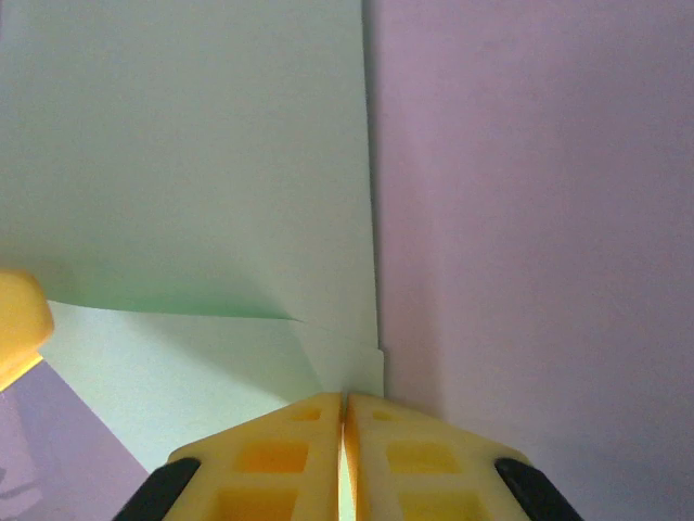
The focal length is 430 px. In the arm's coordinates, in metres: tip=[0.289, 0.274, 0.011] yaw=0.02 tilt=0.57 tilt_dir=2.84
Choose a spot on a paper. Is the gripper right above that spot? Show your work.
Paper: pixel (184, 163)
Where the gripper would land: (351, 413)
Error right in the image ≈ -0.043 m
Error up in the image ≈ 0.053 m
Image right, in the arm's axes = (cos(yaw), sin(yaw)) = (cos(0.02), sin(0.02)) = (1.000, 0.020)
Image up, in the arm's axes = (-sin(yaw), cos(yaw)) = (-0.020, 1.000)
Move = error right * image right + error up * image up = -0.043 * (1.000, 0.020) + 0.053 * (-0.020, 1.000) = (-0.044, 0.052) m
Target = tip + move = (0.289, 0.274) + (-0.044, 0.052) = (0.245, 0.326) m
Distance to move = sqrt((-0.044)^2 + 0.052^2) = 0.068 m
Lined up (within 0.02 m)? 0.068 >= 0.02, so no
